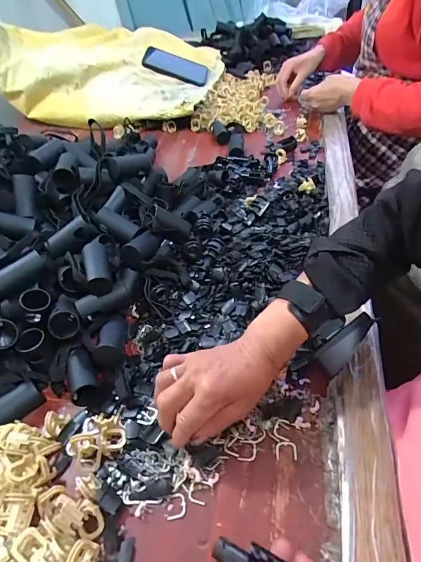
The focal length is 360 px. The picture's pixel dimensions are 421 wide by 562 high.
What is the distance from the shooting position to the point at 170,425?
0.325 metres

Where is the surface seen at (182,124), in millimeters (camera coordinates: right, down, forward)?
(-67, -377, 858)

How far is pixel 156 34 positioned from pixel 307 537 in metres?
1.106

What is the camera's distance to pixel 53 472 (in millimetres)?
335

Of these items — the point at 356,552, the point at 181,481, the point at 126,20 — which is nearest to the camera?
the point at 356,552

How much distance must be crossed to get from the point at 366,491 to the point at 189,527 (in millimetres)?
150

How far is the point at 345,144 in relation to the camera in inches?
26.98

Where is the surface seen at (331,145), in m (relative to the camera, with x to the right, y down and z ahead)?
(0.233, -0.261, 0.688)

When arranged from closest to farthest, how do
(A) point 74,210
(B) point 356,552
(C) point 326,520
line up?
(B) point 356,552
(C) point 326,520
(A) point 74,210

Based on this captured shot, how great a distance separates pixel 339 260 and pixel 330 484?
19.5 centimetres

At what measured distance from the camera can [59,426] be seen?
0.378 metres

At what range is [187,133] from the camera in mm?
852

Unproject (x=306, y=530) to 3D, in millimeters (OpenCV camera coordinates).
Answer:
(78, 202, 288)

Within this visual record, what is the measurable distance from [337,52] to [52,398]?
95.2 cm

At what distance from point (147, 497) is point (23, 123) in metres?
1.169

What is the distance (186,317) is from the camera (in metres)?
0.432

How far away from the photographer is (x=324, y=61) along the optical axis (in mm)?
885

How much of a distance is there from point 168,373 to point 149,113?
71.3 cm

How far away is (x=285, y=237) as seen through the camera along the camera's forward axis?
1.644ft

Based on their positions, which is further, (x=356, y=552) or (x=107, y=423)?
(x=107, y=423)

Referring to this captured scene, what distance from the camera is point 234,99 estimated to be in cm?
86.0

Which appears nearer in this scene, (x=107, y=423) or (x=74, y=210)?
(x=107, y=423)
